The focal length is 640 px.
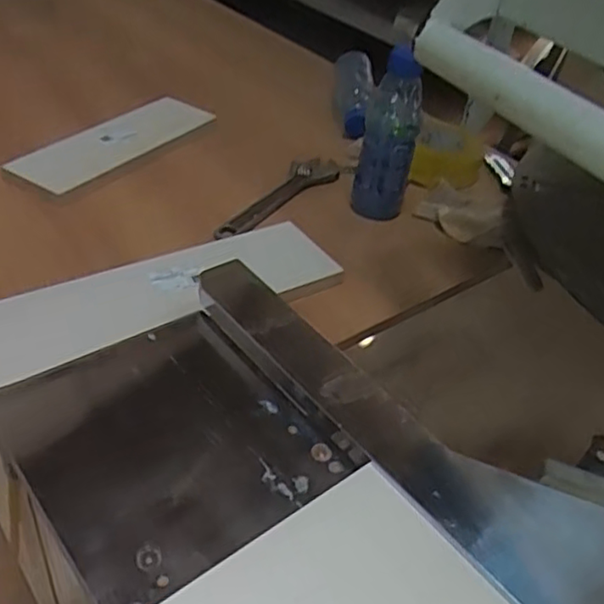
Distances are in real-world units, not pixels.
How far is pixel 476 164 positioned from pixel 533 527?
2.129 ft

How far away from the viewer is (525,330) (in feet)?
5.78

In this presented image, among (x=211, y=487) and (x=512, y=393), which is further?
(x=512, y=393)

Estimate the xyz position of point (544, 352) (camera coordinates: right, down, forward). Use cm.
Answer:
(66.0, 13.8, 175.6)

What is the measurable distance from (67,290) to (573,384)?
1.49m

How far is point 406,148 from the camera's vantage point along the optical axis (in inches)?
29.90

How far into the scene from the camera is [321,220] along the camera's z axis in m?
0.81

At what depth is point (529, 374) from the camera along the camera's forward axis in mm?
1792

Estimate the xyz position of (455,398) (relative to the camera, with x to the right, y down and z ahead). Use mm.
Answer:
(447, 281, 1882)

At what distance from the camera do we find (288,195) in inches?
32.59

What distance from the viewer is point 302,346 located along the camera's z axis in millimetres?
488

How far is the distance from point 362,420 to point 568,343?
1.45 m

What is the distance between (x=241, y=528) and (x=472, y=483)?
0.484 ft

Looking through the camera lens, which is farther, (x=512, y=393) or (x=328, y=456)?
(x=512, y=393)

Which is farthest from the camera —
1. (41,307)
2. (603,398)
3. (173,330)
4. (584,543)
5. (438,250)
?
(603,398)

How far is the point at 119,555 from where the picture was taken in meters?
0.37

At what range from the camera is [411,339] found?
6.203 feet

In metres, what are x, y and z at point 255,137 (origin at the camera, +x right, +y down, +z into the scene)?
(-0.067, -0.239, 0.935)

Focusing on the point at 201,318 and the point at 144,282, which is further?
the point at 144,282

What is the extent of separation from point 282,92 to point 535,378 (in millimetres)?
1188

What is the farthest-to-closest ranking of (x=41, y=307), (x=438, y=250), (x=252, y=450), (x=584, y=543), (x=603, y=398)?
(x=603, y=398)
(x=438, y=250)
(x=41, y=307)
(x=252, y=450)
(x=584, y=543)

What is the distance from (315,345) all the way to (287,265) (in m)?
0.20

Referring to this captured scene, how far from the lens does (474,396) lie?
186.5 cm
